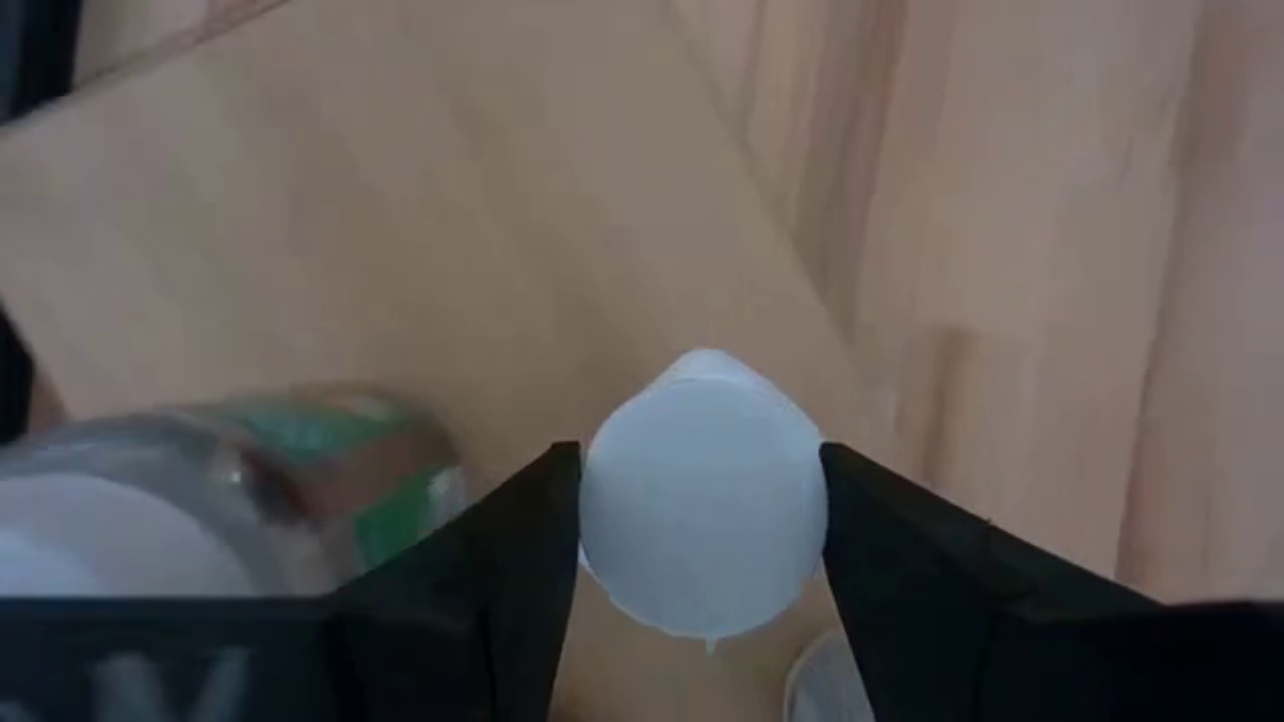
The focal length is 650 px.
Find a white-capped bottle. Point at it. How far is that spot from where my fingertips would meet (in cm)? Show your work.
Where the fingertips would meet: pixel (707, 479), depth ≈ 11.0 cm
White-capped bottle: pixel (701, 492), depth ≈ 9.8 cm
Ahead = object depth − fingertip depth = 9.8 − 11.0 = -1.2 cm
Right of the fingertips ≈ -0.2 cm
Down from the fingertips ≈ 0.0 cm
Straight-line distance = √(ahead² + right² + down²) = √((-1.2)² + (-0.2)² + 0.0²) = 1.2 cm
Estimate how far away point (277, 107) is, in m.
0.173
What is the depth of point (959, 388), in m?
0.234
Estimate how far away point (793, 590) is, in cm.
9.8
